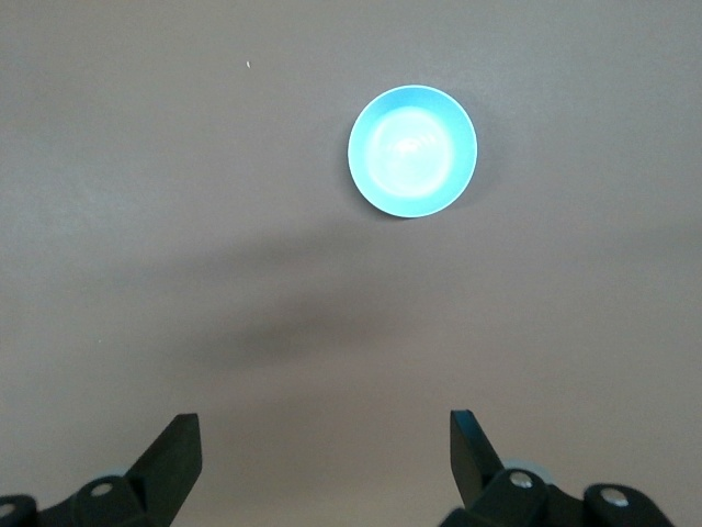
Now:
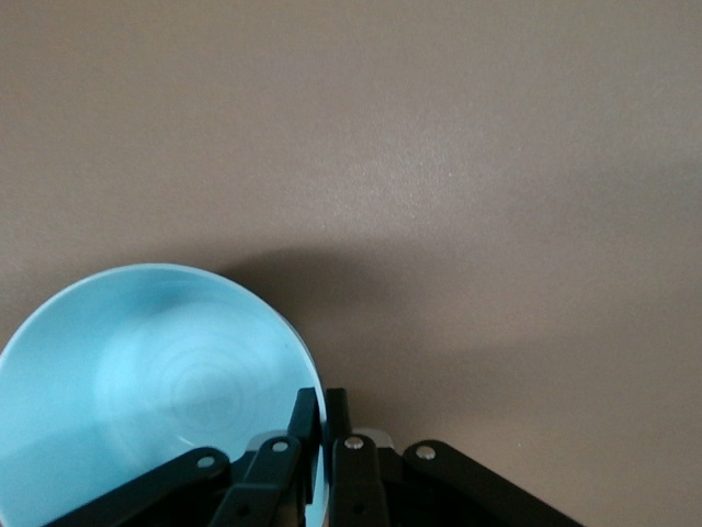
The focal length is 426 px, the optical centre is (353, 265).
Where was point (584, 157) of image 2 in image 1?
[568, 55]
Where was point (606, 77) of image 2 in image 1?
[579, 16]
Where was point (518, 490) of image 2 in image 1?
on the gripper
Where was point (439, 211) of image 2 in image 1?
[502, 84]
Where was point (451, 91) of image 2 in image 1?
[508, 29]
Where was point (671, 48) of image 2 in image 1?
[611, 0]
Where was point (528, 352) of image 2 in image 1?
[541, 145]
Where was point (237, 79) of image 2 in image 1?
[417, 31]
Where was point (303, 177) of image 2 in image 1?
[444, 72]
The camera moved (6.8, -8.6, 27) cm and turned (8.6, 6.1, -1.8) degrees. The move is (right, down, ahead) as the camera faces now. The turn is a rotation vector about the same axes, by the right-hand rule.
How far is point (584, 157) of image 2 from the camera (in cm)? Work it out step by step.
In image 1: (568, 55)
Lens distortion: small
Without the rotation = (568, 55) rotated by (-8.6, -6.1, 1.8) degrees = (508, 142)
Disparity in x = 508 - 584 = -76 px
Pixels from centre = 508 - 353 = 155 px
Depth = (focal length * move right - pixels from centre * move ahead) / disparity = (426 * 6.8 - 155 * 27) / (-76) = (2896.8 - 4185) / (-76) = -1288.2 / (-76) = 16.9 cm
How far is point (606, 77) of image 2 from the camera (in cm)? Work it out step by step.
In image 1: (579, 16)
Lens distortion: small
Without the rotation = (579, 16) rotated by (-8.6, -6.1, 1.8) degrees = (517, 110)
Disparity in x = 517 - 606 = -89 px
Pixels from centre = 517 - 353 = 164 px
Depth = (focal length * move right - pixels from centre * move ahead) / disparity = (426 * 6.8 - 164 * 27) / (-89) = (2896.8 - 4428) / (-89) = -1531.2 / (-89) = 17.2 cm
